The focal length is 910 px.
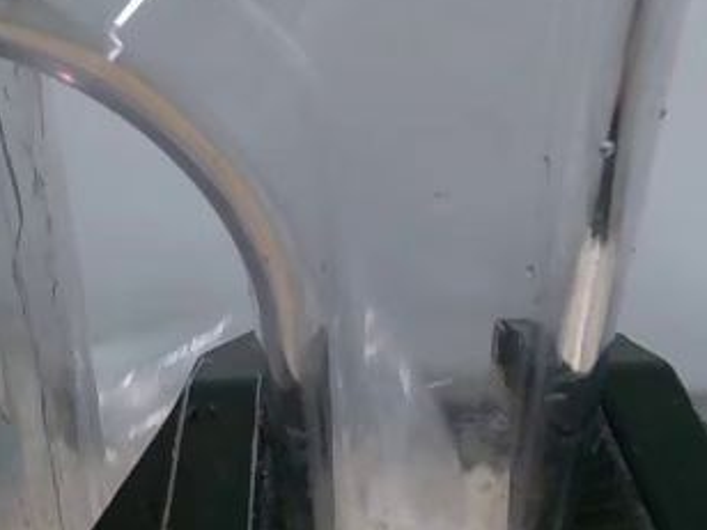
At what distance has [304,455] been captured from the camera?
0.228 feet

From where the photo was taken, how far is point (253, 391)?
69mm

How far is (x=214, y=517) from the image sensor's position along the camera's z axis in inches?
2.59

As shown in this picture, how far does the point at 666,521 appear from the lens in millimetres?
66

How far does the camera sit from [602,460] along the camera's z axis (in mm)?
70

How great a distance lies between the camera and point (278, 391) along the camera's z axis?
69mm
